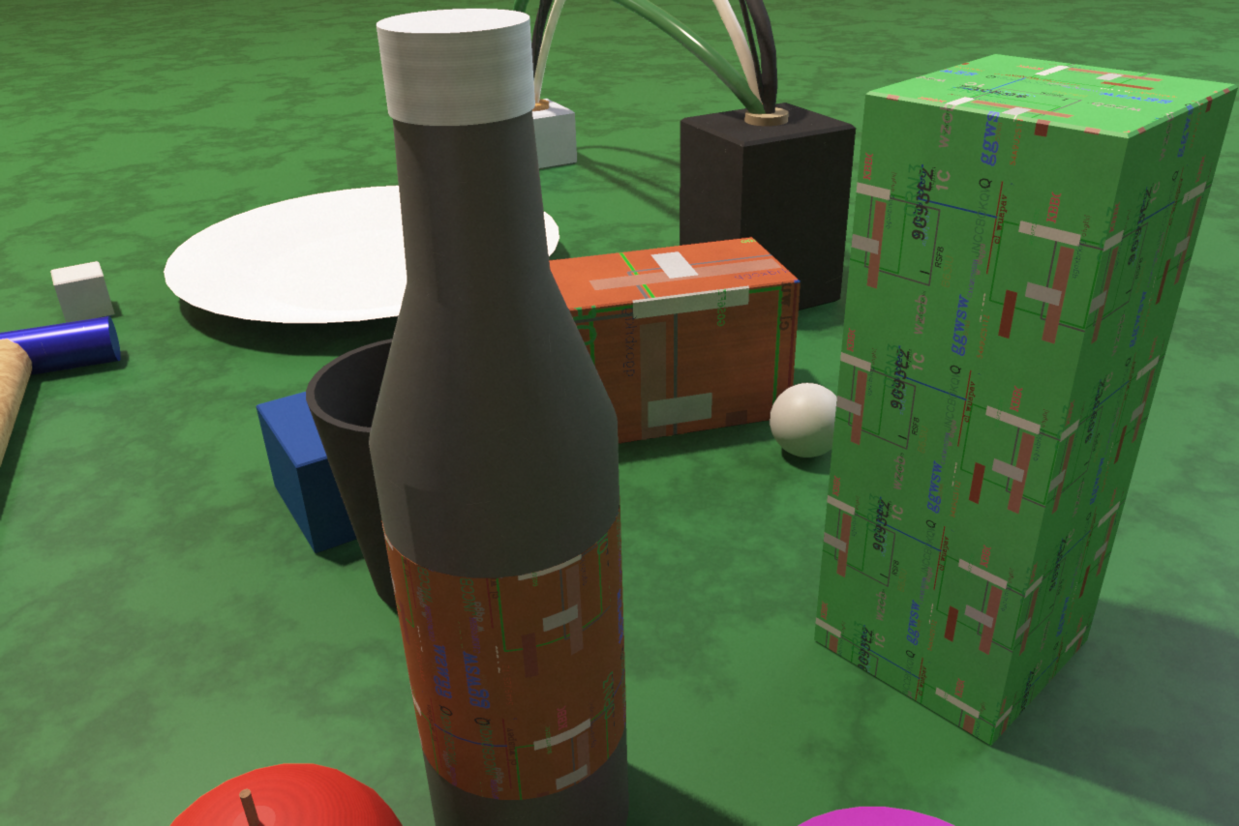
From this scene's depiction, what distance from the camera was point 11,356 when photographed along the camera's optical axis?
1.806ft

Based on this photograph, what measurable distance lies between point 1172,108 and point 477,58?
175 mm

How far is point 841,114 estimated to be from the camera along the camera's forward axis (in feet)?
3.511

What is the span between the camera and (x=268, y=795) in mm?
244

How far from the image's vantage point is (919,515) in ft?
1.036

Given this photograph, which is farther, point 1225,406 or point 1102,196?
point 1225,406

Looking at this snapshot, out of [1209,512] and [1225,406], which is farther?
[1225,406]

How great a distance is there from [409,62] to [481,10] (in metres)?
0.029

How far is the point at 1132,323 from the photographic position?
27.9cm

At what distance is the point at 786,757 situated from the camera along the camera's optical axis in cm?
32.8

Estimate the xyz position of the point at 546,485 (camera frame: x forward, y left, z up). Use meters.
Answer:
(0.222, 0.016, -0.016)

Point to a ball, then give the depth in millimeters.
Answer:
(804, 420), 463 millimeters

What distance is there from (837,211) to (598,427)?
1.383ft

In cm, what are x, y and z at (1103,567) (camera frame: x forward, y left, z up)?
(34.9, -16.8, -5.4)

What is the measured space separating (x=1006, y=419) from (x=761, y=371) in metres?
0.224

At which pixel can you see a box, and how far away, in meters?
(685,333), 0.478 meters

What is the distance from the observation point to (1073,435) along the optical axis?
27.7cm

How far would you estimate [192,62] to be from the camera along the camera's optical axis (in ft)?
4.680

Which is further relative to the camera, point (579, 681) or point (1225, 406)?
point (1225, 406)
